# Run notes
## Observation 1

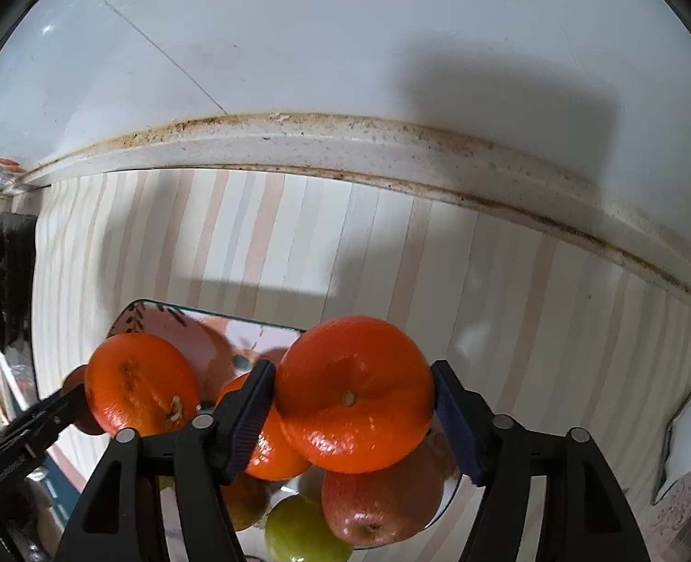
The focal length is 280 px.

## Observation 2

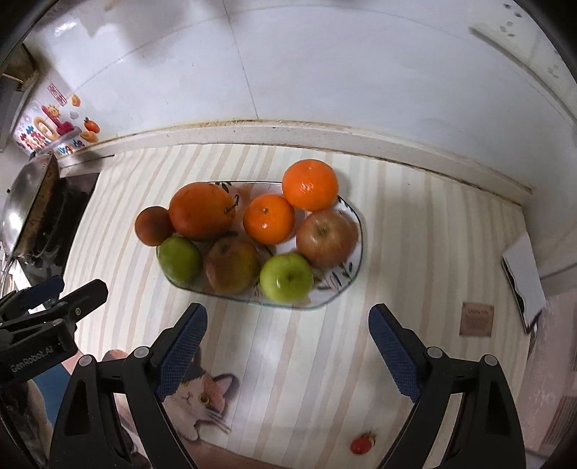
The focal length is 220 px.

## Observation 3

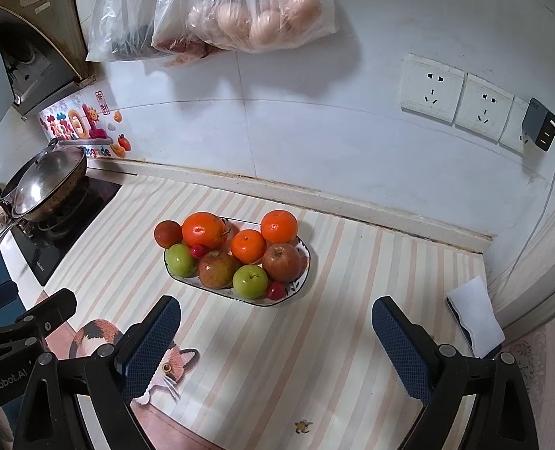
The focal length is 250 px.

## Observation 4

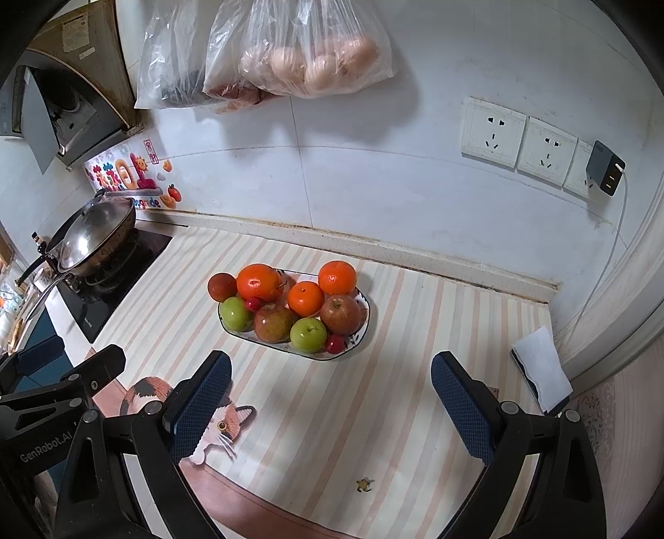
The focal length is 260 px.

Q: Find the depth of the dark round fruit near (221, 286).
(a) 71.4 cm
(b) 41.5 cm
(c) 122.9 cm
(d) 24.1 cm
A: b
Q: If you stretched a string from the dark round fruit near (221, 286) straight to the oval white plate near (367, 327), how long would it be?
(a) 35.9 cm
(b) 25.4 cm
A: b
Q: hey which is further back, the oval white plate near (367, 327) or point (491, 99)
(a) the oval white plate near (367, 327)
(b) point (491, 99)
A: a
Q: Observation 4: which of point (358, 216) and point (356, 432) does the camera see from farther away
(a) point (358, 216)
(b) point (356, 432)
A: a
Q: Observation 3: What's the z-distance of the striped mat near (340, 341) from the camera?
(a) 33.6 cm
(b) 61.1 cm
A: a
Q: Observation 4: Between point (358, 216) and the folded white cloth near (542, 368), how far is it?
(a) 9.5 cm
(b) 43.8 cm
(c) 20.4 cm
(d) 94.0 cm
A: b
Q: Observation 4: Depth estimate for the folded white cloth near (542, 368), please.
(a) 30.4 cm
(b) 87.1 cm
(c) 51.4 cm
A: a
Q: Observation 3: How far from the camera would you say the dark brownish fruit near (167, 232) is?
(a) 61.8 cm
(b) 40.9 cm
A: b
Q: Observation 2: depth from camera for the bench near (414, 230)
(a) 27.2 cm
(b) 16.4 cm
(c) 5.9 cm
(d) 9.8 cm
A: a
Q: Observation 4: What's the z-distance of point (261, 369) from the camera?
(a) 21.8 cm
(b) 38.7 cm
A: b
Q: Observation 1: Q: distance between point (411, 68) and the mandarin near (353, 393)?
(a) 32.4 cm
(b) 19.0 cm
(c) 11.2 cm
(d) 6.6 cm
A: c
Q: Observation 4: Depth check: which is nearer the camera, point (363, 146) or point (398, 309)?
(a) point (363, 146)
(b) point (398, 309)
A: a
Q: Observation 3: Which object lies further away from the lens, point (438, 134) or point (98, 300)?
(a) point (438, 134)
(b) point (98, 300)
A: b
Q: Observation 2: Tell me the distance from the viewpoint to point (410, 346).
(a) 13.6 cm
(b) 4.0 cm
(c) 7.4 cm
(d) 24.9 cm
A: c
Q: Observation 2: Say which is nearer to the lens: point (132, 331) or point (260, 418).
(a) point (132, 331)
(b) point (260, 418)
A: b
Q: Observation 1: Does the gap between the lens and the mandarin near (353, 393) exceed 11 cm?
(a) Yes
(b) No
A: b
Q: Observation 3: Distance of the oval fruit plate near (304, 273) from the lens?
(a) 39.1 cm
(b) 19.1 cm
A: a
